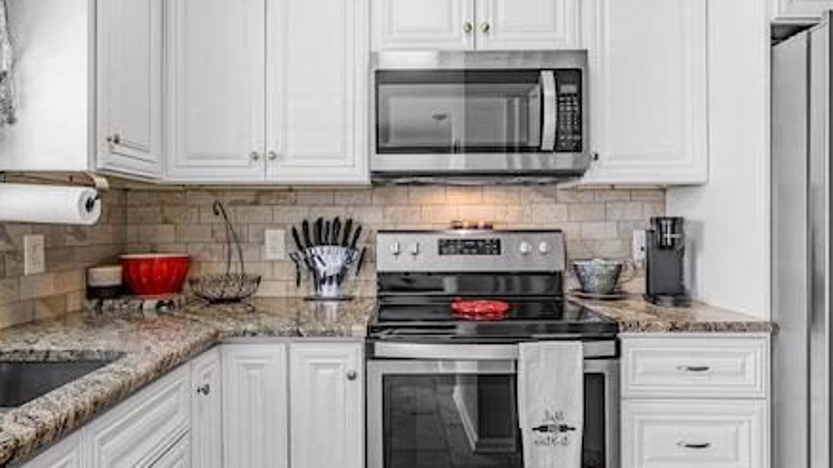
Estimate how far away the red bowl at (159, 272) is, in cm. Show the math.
Endpoints: (122, 276), (188, 273)
Real size ≈ 24.9 cm
Size in the image = √((188 − 122)² + (276 − 273)²) = 66 px
Focal length ≈ 730 px
Depth = focal length × real size ÷ size in the image = 730 × 24.9 ÷ 66 = 275.4 cm
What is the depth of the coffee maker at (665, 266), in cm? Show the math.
Endpoints: (664, 216), (666, 305)
Real size ≈ 32.6 cm
Size in the image = √((666 − 664)² + (305 − 216)²) = 89 px
Depth = focal length × real size ÷ size in the image = 730 × 32.6 ÷ 89 = 267.4 cm
